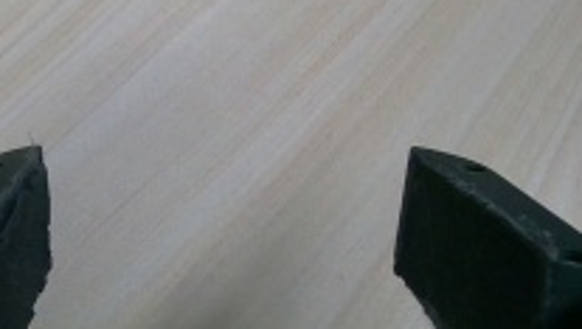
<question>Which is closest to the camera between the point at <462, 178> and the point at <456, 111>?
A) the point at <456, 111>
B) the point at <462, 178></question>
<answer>B</answer>
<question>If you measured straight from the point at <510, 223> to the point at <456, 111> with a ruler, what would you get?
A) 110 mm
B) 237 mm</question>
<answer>A</answer>
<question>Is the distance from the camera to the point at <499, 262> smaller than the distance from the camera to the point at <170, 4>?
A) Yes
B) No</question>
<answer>A</answer>
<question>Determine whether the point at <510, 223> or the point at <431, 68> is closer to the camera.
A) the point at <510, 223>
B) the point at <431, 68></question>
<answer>A</answer>
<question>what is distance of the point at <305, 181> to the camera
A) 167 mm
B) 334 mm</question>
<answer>A</answer>
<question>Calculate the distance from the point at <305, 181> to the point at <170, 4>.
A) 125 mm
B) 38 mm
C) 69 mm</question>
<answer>C</answer>
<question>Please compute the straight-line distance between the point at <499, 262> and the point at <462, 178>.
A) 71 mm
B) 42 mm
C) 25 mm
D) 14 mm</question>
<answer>D</answer>
